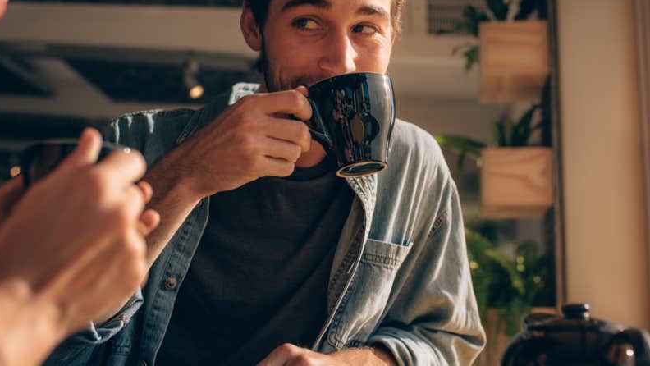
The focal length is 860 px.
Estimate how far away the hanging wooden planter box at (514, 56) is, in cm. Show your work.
Edges: (513, 21), (513, 103)
True size ≈ 31.5 cm
Size in the image = 103 - 21 = 82 px
Distance = focal length × true size / size in the image = 860 × 31.5 / 82 = 330.4 cm
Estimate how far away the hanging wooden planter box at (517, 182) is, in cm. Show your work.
Edges: (480, 182), (553, 182)
True size ≈ 27.7 cm
Size in the image = 553 - 480 = 73 px
Distance = focal length × true size / size in the image = 860 × 27.7 / 73 = 326.3 cm
